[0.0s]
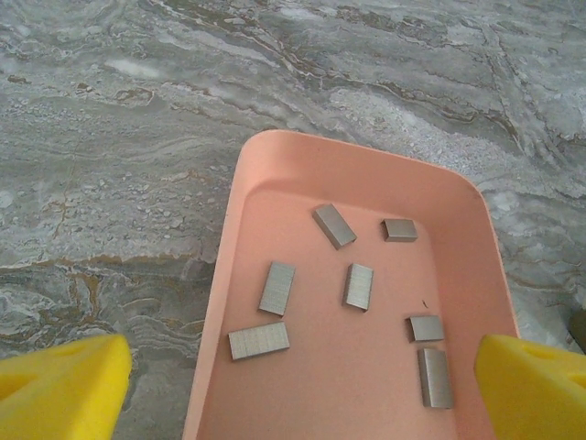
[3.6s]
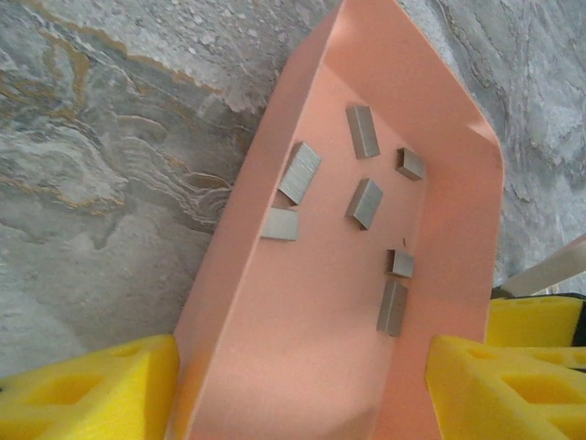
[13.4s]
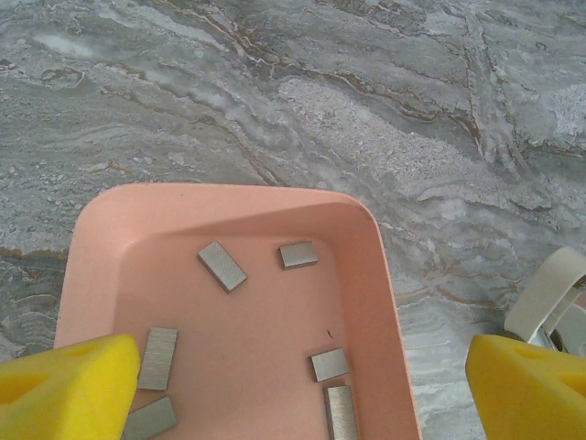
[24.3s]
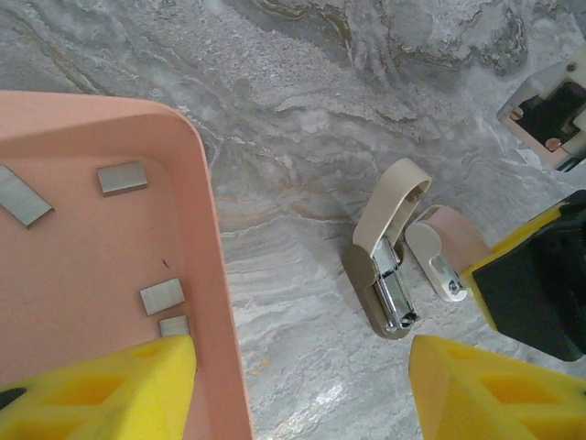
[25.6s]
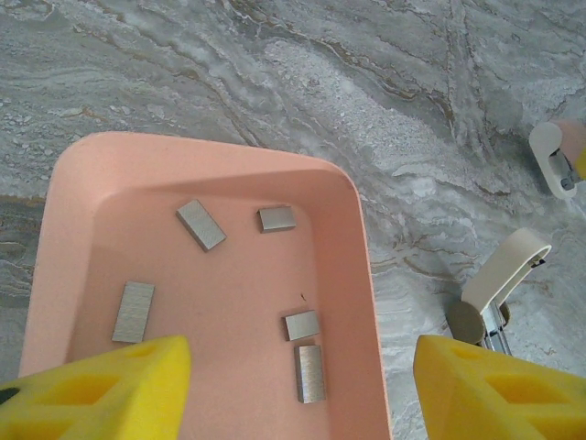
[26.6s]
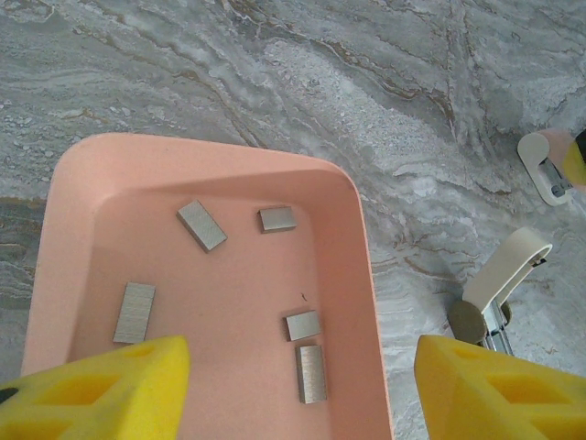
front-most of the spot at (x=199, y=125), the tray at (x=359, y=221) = The tray at (x=359, y=221).
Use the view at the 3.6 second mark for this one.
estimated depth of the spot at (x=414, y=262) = 201mm.
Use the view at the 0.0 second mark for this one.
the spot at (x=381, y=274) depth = 201mm.
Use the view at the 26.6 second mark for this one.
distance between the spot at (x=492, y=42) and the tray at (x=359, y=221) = 316mm.
